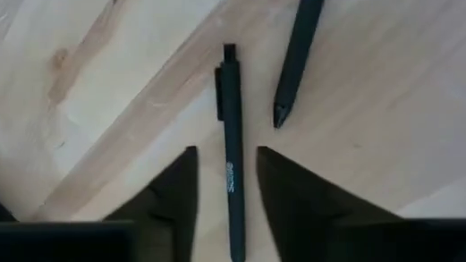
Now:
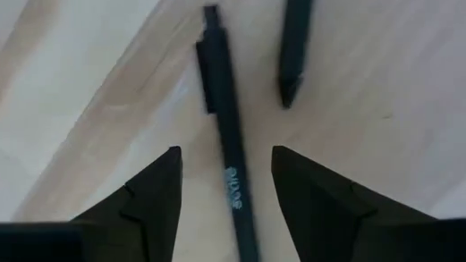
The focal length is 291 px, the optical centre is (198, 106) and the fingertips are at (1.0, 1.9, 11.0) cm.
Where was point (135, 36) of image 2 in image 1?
[173, 54]
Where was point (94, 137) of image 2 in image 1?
[137, 122]
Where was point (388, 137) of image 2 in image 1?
[356, 160]
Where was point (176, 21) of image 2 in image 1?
[205, 47]
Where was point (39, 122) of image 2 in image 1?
[99, 105]
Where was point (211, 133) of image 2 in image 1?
[220, 134]
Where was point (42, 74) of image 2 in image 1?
[103, 71]
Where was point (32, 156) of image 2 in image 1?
[92, 127]
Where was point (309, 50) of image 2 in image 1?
[302, 86]
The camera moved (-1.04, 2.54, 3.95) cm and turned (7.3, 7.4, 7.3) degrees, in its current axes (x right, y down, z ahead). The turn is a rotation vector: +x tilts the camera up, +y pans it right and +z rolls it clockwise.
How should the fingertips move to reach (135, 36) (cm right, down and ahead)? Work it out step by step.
In image 1: (173, 54)
Lens distortion: small
With the camera's turn undone = (173, 54) rotated by (-7.3, -7.4, -7.3) degrees = (131, 97)
Disparity in y = 97 − 36 = 61 px
Pixels from centre = 97 − 106 = -9 px
Depth = (focal length × move down − pixels from centre × move ahead) ÷ disparity = (291 × 2.54 − (-9) × 3.95) ÷ 61 = (739.14 − (-35.55)) ÷ 61 = 774.69 ÷ 61 = 12.7 cm
Right of the camera = (x − centre x) × depth ÷ focal length = (135 − 198) × 12.7 ÷ 291 = -2.7 cm
Down from the camera = (y − centre y) × depth ÷ focal length = (36 − 106) × 12.7 ÷ 291 = -3.1 cm
Offset = (right, down, depth) − fingertips = (-2.7, -3.1, 12.7) − (1.0, 1.9, 11.0) = (-3.7, -5.0, 1.7) cm
Would closing now pinch that exact spot? no
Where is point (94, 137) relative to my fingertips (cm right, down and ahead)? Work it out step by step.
In image 1: (137, 122)
Lens distortion: small
With the camera's turn undone = (137, 122) rotated by (-7.3, -7.4, -7.3) degrees = (100, 171)
Disparity in y = 171 − 137 = 34 px
Pixels from centre = 171 − 106 = 65 px
Depth = (focal length × move down − pixels from centre × move ahead) ÷ disparity = (291 × 2.54 − 65 × 3.95) ÷ 34 = (739.14 − 256.75) ÷ 34 = 482.39 ÷ 34 = 14.2 cm
Right of the camera = (x − centre x) × depth ÷ focal length = (94 − 198) × 14.2 ÷ 291 = -5.1 cm
Down from the camera = (y − centre y) × depth ÷ focal length = (137 − 106) × 14.2 ÷ 291 = 1.5 cm
Offset = (right, down, depth) − fingertips = (-5.1, 1.5, 14.2) − (1.0, 1.9, 11.0) = (-6.1, -0.4, 3.2) cm
Would closing now pinch that exact spot? no
